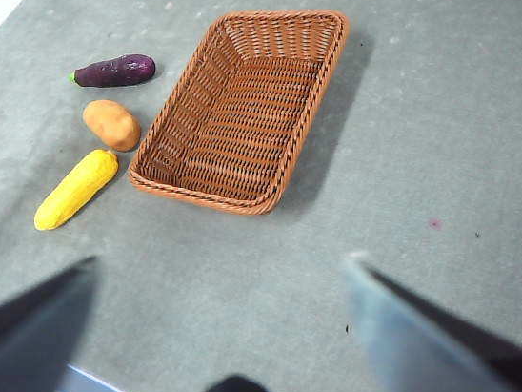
In the left-right direction, the basket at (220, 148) is displaced from the claw by 1.3 cm to the left.
The basket lies ahead of the gripper tips, along the gripper axis, by 41.0 cm.
